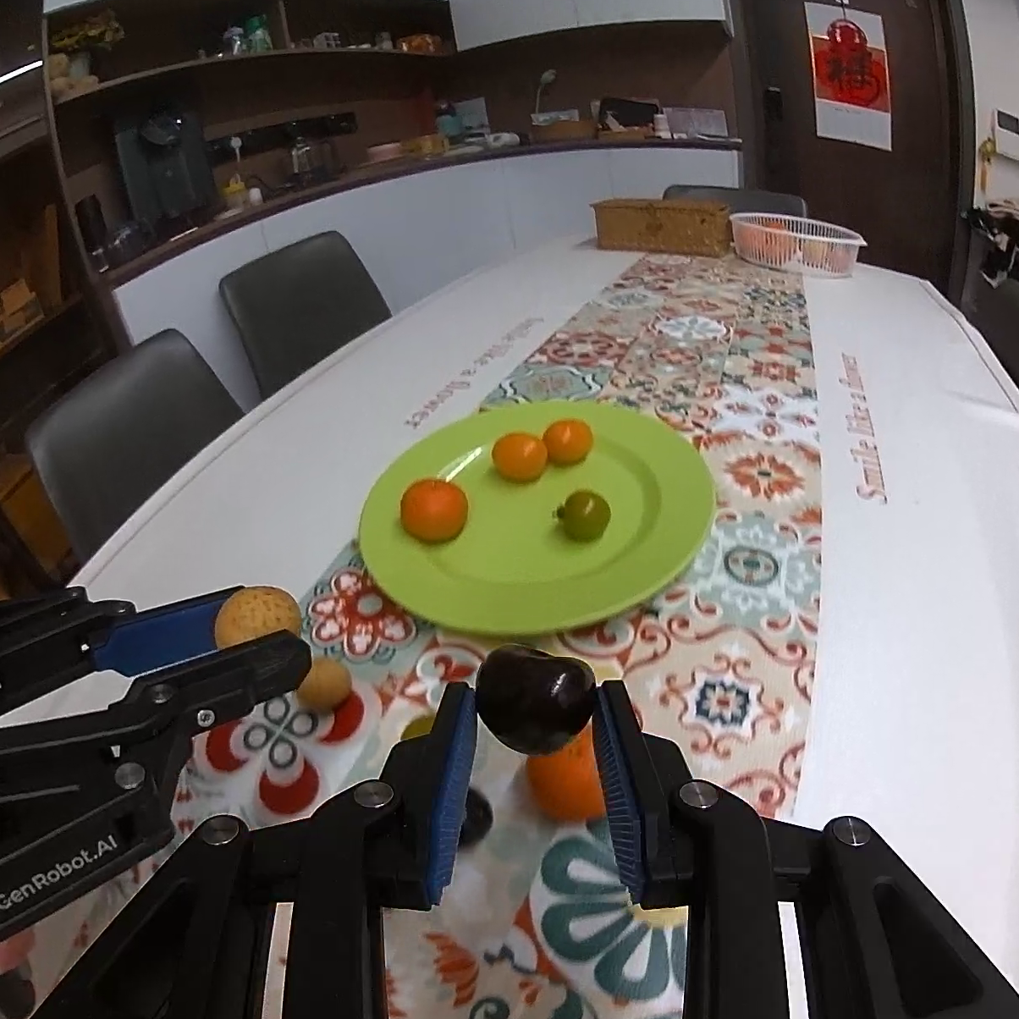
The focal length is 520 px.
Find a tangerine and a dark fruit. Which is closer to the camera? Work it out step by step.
Tangerine: pixel (434, 509), depth ≈ 29.9 cm
Dark fruit: pixel (533, 699), depth ≈ 11.2 cm
Comparison: 11.2 < 29.9
Closer to the camera: dark fruit
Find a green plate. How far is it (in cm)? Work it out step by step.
Pixel: (509, 577)
Edges: (361, 553), (712, 480)
Size in the image = sqrt((712 - 361)^2 + (553 - 480)^2) = 359 px
True size ≈ 21.4 cm
Distance = focal length * true size / size in the image = 520 * 21.4 / 359 = 31.0 cm
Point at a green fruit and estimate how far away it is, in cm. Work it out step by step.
Pixel: (585, 516)
Edges: (568, 536), (601, 496)
Size in the image = sqrt((601 - 568)^2 + (536 - 496)^2) = 52 px
True size ≈ 2.9 cm
Distance = focal length * true size / size in the image = 520 * 2.9 / 52 = 29.0 cm
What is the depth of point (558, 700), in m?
0.111
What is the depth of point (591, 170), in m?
1.530
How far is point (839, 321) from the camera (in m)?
0.548
